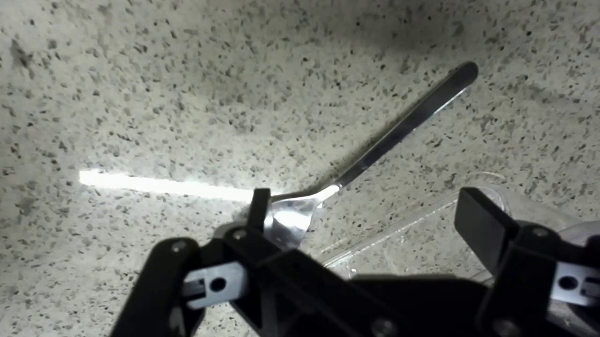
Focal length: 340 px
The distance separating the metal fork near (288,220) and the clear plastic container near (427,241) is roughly 11 centimeters.
